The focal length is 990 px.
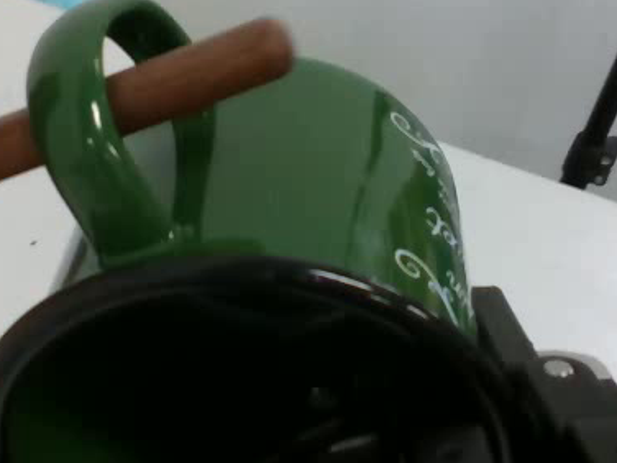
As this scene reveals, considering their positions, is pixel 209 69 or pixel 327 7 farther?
pixel 327 7

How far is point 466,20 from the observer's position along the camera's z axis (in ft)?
3.42

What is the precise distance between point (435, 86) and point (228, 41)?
3.197 ft

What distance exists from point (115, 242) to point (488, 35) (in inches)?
37.60

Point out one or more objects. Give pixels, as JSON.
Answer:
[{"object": "green mug", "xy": [309, 189]}]

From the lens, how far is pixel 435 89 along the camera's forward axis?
1105 mm

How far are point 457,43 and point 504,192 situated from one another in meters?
0.49

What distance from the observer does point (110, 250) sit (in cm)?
14.2

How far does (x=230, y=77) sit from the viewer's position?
0.492ft

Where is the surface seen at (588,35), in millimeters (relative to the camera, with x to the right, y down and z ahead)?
(285, -200, 1021)

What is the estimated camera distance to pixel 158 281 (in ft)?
0.44

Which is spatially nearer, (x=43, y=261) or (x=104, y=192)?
(x=104, y=192)

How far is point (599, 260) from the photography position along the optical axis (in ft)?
1.89

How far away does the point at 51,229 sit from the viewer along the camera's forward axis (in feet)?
1.69

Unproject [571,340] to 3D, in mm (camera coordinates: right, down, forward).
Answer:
(137, 57, 522)

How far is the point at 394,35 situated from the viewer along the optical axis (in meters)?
1.07

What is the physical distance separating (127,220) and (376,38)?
97.0 centimetres

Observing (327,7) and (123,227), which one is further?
(327,7)
